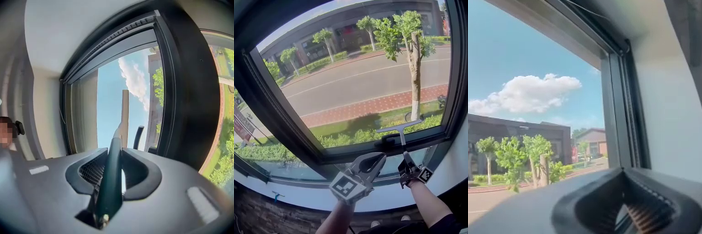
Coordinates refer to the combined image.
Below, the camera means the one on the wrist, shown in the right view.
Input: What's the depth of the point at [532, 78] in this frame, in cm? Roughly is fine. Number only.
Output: 39
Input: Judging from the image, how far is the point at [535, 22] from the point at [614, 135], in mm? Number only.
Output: 536
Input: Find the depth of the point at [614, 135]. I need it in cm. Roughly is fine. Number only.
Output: 52
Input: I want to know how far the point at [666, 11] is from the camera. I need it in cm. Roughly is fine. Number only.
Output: 37
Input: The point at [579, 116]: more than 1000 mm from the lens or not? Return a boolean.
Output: false
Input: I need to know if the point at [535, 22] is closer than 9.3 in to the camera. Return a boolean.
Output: false
